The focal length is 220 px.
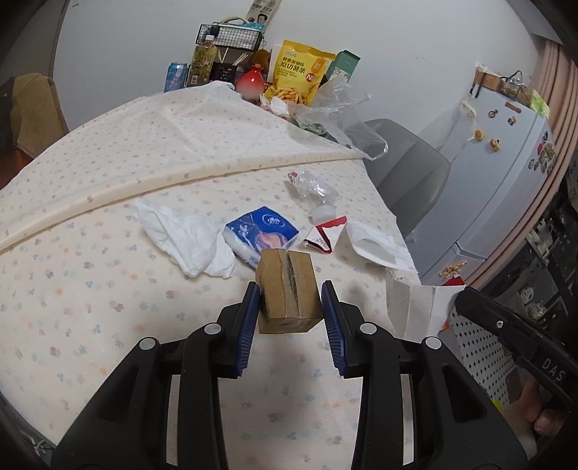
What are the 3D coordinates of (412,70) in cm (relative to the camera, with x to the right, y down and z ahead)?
(63.4, -82.8, 78.2)

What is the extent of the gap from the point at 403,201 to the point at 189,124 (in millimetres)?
703

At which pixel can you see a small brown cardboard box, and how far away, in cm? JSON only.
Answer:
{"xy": [287, 289], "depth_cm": 11.7}

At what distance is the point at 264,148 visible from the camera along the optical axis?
1.384 ft

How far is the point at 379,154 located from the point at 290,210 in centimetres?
37.4

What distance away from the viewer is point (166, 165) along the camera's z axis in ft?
0.890

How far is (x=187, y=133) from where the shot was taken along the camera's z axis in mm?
361

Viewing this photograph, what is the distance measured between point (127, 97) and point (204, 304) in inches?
50.58

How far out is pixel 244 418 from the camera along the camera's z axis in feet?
0.365

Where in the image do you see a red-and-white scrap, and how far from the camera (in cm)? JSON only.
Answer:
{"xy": [325, 236], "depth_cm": 27.5}

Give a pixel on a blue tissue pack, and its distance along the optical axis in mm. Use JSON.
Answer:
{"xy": [260, 231], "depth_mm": 218}

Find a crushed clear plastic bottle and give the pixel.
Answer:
(314, 191)

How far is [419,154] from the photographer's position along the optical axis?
707 mm

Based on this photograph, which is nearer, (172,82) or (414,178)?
(172,82)

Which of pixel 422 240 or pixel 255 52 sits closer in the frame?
pixel 255 52

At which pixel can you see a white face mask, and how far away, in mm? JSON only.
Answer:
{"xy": [379, 246], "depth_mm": 237}

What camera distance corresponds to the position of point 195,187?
26.4 centimetres

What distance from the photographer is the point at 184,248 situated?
0.158 meters

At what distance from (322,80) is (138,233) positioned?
92.7 centimetres

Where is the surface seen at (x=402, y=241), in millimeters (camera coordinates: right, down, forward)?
(202, 18, 360)

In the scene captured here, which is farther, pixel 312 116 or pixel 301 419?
pixel 312 116

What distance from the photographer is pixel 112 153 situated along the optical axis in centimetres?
25.0

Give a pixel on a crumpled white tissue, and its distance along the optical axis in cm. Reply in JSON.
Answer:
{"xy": [188, 242], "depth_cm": 16.2}
